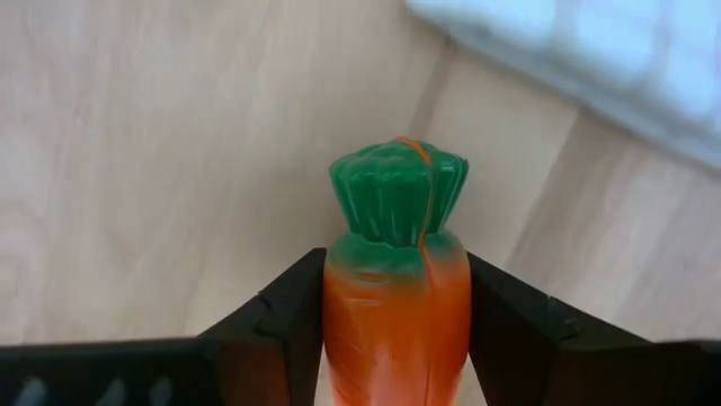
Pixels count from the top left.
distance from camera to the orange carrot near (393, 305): 75 millimeters
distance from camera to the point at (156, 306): 120 millimeters
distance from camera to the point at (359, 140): 112 millimeters
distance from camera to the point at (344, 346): 79 millimeters
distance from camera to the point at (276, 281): 82 millimeters
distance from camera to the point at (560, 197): 119 millimeters
